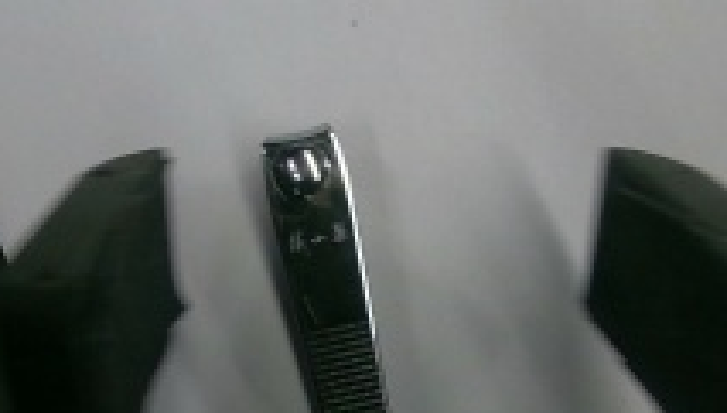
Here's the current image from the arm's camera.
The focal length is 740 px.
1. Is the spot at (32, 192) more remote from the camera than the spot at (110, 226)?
yes
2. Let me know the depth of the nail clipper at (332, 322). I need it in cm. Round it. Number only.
11
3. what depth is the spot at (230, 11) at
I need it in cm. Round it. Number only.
13
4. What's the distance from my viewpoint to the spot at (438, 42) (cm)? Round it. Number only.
13
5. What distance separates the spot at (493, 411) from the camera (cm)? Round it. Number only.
11
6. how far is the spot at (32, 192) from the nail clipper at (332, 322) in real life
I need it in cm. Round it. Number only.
6
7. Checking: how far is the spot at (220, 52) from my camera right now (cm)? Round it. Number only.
13
